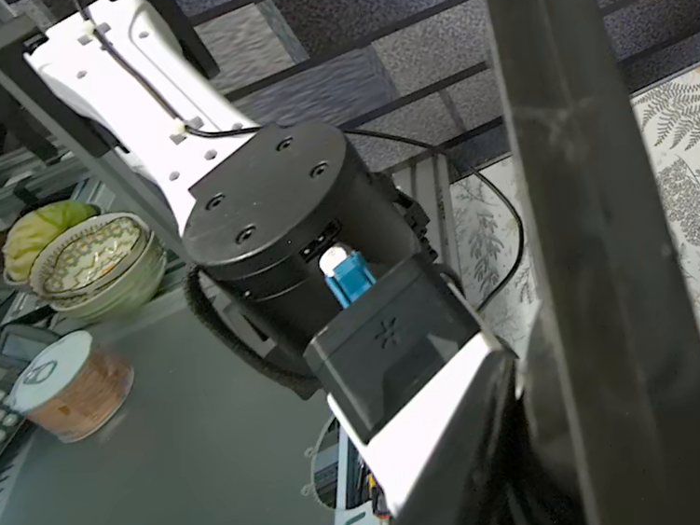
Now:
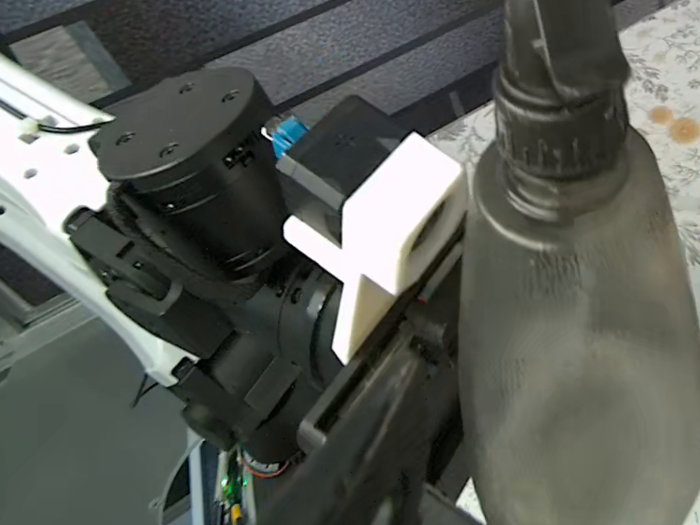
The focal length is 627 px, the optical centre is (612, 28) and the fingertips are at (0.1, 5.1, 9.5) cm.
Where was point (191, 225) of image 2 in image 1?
[271, 309]
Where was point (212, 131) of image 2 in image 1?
[294, 215]
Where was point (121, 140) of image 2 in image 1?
[212, 202]
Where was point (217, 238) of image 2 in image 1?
[299, 317]
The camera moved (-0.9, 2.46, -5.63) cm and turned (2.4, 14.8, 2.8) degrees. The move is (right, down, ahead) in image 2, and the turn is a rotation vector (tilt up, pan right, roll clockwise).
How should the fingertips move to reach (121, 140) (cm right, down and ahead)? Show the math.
Same point in image 1: (212, 202)
Lens distortion: small
With the camera's turn undone = (212, 202) rotated by (-2.4, -14.8, -2.8) degrees = (-65, 306)
Shift in x = -65 − 121 = -186 px
Pixels from centre = -65 − 612 = -677 px
Depth = (focal length × move right − pixels from centre × move ahead) ÷ shift = (627 × (-0.9) − (-677) × (-5.63)) ÷ (-186) = (-564.3 − 3811.51) ÷ (-186) = -4375.81 ÷ (-186) = 23.5 cm
Right of the camera ≈ -18.5 cm
Down from the camera ≈ 3.9 cm
Offset = (right, down, depth) − fingertips = (-18.5, 3.9, 23.5) − (0.1, 5.1, 9.5) = (-18.6, -1.2, 14.0) cm
If I closed now, would that point be between the fingertips? no
